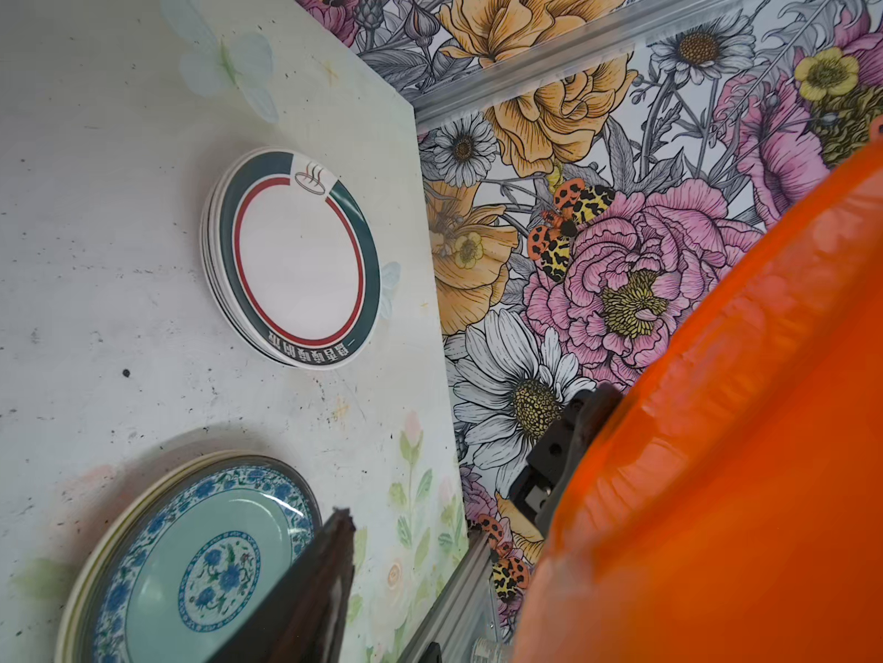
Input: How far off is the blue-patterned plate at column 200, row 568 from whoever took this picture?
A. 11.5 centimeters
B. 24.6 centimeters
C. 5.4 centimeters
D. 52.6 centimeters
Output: B
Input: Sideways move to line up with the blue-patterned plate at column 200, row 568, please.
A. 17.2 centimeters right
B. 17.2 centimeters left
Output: B
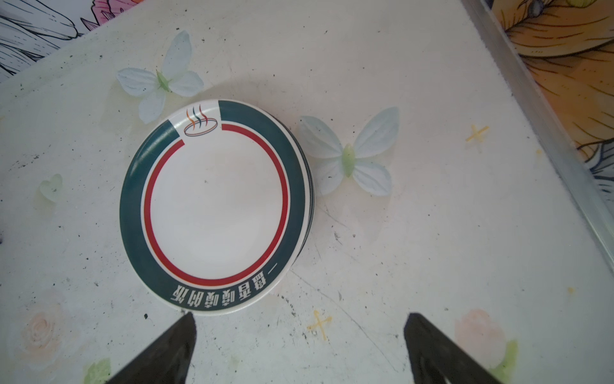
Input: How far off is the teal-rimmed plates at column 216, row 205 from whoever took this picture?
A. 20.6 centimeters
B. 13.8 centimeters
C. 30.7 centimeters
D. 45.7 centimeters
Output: A
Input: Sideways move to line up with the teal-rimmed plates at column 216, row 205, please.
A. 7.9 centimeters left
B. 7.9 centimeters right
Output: A
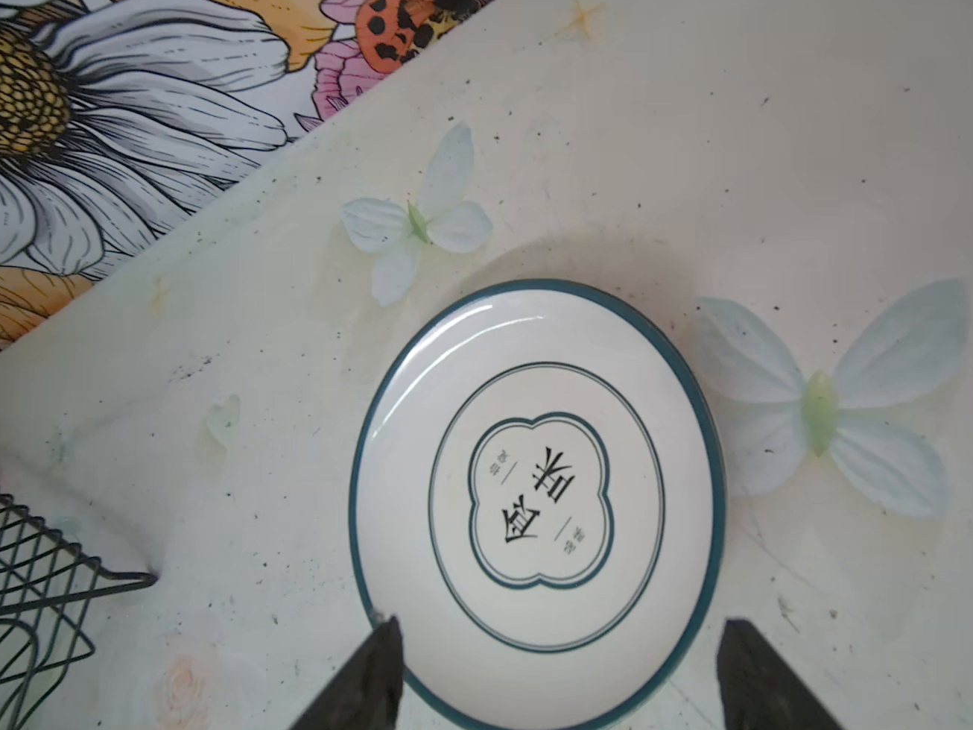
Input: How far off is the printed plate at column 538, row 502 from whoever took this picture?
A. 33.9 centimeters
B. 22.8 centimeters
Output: B
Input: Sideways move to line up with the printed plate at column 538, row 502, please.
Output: 0.8 centimeters left
